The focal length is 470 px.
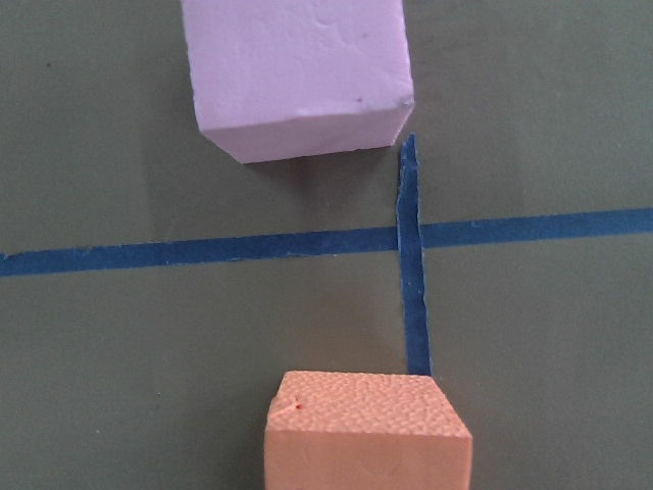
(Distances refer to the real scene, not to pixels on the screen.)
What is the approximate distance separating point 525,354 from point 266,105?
142 mm

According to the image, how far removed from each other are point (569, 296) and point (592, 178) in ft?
0.16

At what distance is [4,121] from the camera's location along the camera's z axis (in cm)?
19.6

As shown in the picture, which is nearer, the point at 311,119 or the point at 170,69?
the point at 311,119

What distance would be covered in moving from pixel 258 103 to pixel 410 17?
95 mm

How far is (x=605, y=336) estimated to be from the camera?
193mm

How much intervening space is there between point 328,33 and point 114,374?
6.13 inches

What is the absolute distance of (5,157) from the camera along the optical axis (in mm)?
196

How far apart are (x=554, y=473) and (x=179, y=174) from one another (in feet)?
0.65

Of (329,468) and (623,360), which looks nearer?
(329,468)

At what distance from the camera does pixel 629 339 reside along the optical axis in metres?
0.19

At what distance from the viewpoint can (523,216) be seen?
7.59 inches

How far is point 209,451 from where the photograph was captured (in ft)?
0.64

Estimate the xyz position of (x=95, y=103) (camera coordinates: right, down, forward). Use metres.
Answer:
(-0.095, -0.059, 0.195)

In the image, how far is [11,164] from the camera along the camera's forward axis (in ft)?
0.64

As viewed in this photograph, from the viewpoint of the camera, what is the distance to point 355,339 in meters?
0.19

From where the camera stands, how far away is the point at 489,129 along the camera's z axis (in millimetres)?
193

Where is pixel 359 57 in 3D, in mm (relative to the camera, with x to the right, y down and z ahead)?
(9, -54, 135)

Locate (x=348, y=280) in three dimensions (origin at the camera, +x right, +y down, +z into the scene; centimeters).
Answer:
(0.9, 1.3, 19.4)

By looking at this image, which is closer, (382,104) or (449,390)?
(382,104)

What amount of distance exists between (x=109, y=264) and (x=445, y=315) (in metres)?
0.14
